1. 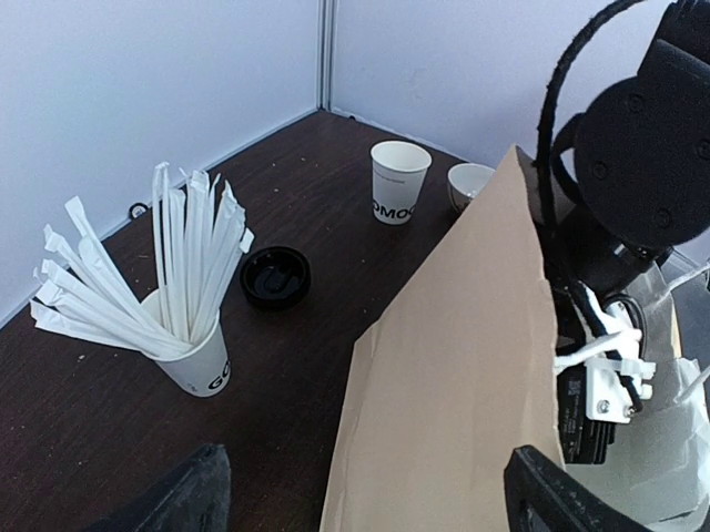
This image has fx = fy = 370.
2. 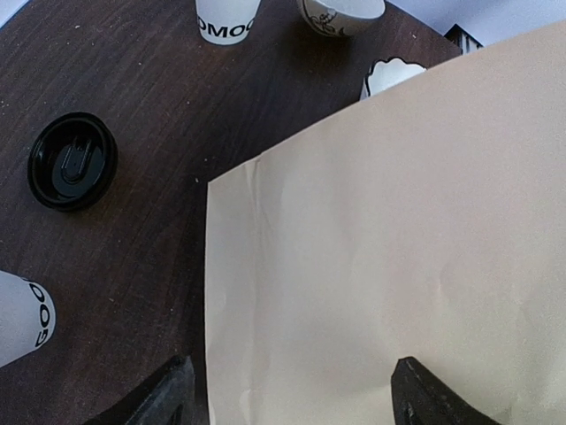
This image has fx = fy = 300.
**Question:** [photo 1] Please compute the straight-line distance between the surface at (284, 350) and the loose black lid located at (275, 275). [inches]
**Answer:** 4.1 inches

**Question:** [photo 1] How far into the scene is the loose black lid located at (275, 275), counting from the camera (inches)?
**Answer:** 18.7 inches

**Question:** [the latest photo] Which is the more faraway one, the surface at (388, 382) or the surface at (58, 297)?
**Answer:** The surface at (58, 297)

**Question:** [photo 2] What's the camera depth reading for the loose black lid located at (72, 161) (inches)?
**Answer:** 8.6 inches

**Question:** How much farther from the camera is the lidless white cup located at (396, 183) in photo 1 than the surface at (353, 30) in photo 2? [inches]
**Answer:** 7.9 inches

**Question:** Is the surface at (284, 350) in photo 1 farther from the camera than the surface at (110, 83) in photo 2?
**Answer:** Yes

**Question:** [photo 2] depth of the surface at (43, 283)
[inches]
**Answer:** 8.0 inches

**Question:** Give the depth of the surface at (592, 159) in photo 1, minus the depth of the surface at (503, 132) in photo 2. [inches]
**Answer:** 1.3 inches

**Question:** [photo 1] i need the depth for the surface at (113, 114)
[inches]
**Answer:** 18.2 inches

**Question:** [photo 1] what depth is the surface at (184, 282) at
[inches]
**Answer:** 12.6 inches

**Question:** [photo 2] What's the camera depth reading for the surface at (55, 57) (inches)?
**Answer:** 9.8 inches

